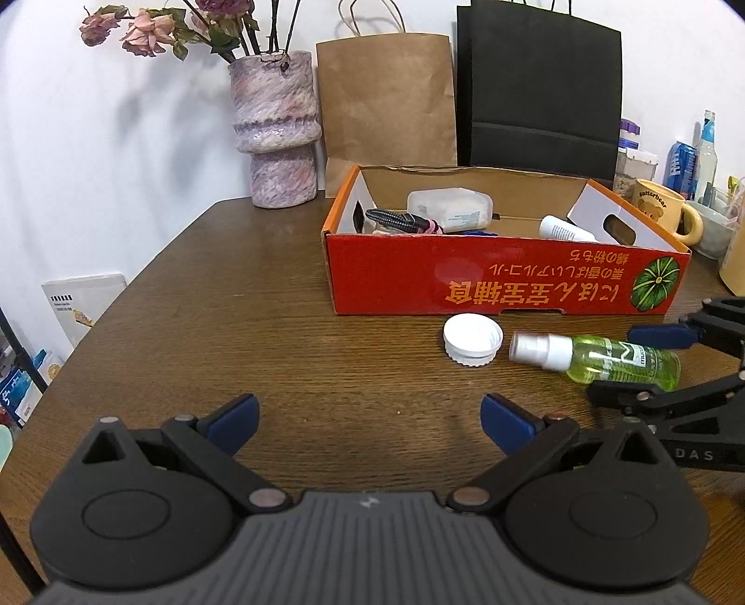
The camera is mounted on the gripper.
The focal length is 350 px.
**Question:** To move the view from the white cap seen at (473, 338) over to the purple vase, should the frame pan left or right?
**Answer:** left

**Question:** If the white cap seen at (473, 338) is pushed straight away from the yellow mug, which way does the white cap seen at (473, 338) slide in the image, left or right?
**Answer:** left

**Question:** Suppose the yellow mug gets flicked horizontally so it leaves the picture as soon as possible. Does it go left or right?
**Answer:** right

